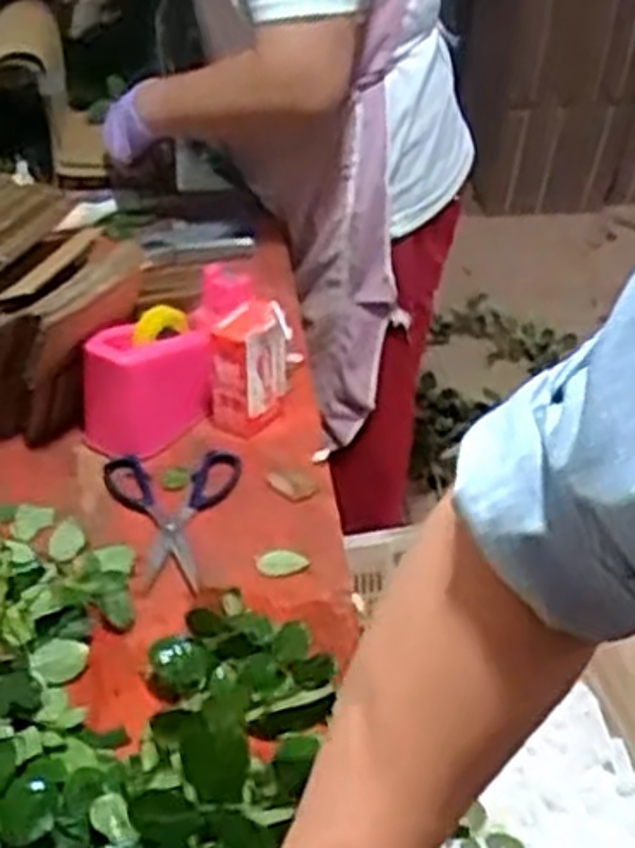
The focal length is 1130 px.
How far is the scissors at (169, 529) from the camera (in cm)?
96.4
